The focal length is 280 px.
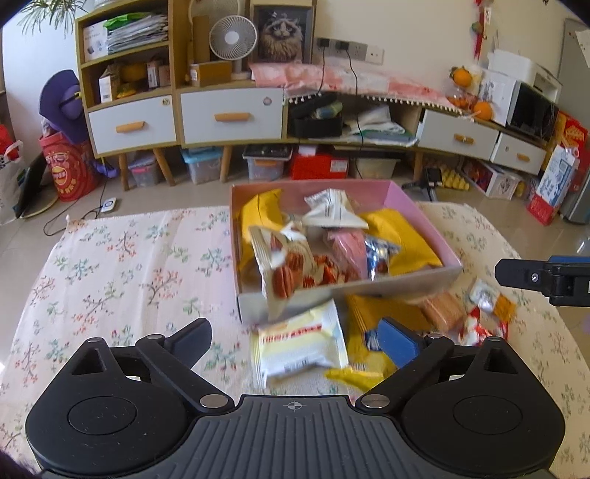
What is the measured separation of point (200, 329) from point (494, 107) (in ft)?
5.008

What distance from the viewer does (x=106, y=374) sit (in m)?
0.060

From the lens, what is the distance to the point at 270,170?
1072mm

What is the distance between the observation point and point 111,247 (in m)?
0.327

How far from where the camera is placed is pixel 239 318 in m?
0.268

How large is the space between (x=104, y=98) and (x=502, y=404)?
46.85 inches

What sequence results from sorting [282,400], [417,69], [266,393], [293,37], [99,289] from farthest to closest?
[417,69] > [293,37] > [99,289] > [266,393] > [282,400]

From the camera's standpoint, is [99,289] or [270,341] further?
[99,289]

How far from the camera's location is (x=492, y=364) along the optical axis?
2.92 inches

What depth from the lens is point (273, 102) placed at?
2.793 ft

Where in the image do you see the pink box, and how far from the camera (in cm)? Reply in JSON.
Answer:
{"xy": [402, 195], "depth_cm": 38.5}

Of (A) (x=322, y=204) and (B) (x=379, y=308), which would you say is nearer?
(B) (x=379, y=308)

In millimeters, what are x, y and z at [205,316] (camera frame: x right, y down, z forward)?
(-93, 63, 267)

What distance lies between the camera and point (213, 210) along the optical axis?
15.66 inches

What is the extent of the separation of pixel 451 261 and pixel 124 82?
3.990 feet

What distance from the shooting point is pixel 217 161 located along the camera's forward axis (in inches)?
40.51

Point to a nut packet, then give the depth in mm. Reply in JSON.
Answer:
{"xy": [284, 273], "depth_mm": 214}

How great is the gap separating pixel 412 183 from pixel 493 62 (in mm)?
889

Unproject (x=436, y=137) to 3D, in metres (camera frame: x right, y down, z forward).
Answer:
(0.588, -0.493, 0.973)
